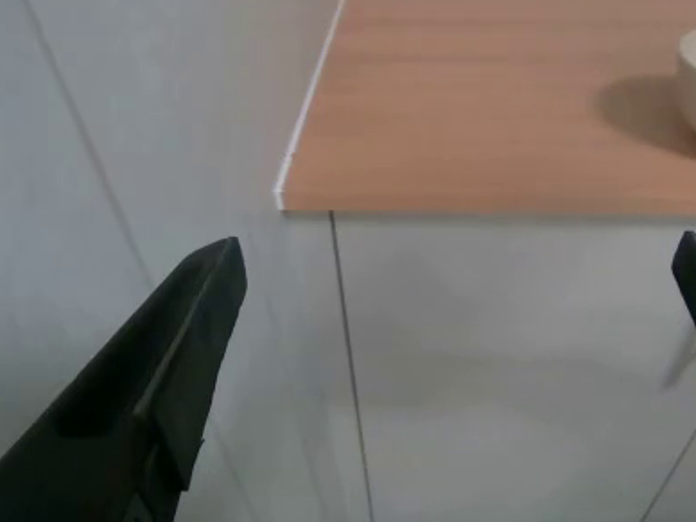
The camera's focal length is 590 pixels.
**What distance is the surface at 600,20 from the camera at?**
0.566 metres

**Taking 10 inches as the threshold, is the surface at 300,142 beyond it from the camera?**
Yes

